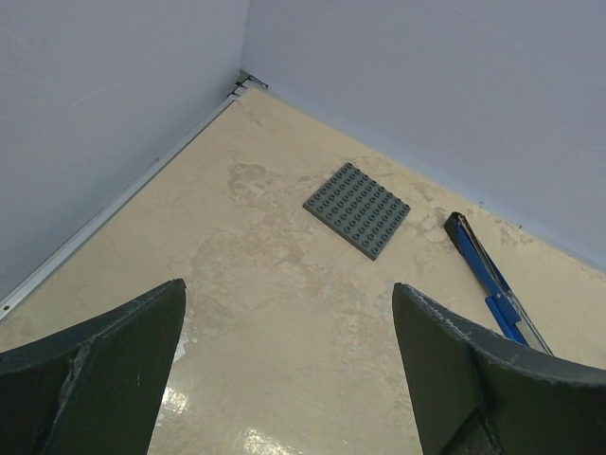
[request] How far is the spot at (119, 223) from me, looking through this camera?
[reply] 43.5 centimetres.
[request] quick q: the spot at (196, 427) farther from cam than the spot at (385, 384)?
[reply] No.
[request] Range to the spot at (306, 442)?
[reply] 36.2 centimetres.
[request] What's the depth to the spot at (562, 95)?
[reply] 51.3 centimetres.
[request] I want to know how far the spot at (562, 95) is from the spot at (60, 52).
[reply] 60.9 centimetres.
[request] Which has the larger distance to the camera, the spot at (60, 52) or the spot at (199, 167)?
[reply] The spot at (199, 167).
